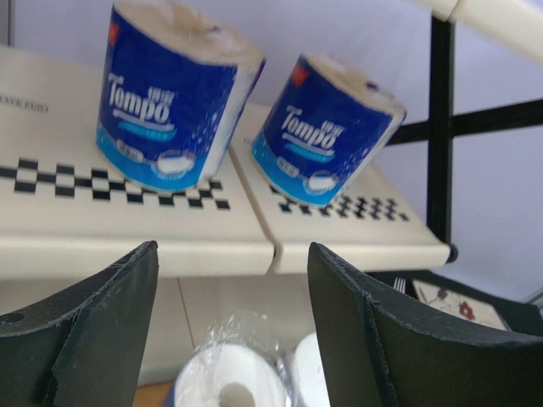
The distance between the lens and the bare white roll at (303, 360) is 36.6 centimeters.
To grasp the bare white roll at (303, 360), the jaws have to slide right.
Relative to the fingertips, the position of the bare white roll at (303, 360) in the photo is lower.
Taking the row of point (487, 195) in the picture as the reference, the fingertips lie below it.
